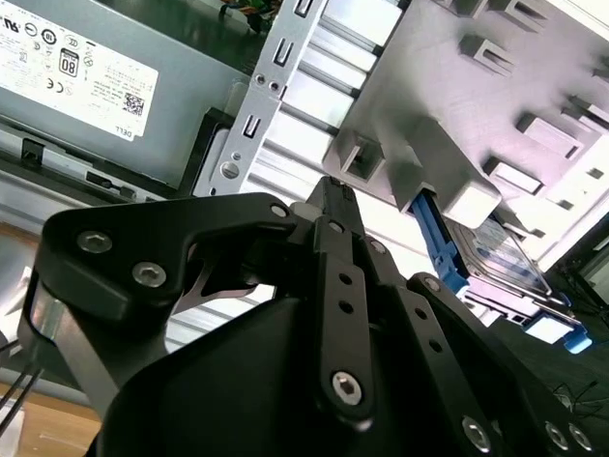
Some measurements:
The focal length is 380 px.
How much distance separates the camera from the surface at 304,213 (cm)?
13.5 centimeters
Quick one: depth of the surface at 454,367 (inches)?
3.2 inches
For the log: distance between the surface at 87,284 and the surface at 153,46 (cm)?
15.3 centimeters
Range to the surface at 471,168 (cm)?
24.7 centimeters
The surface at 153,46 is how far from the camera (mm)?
182 millimeters
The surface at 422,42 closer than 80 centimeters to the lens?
yes
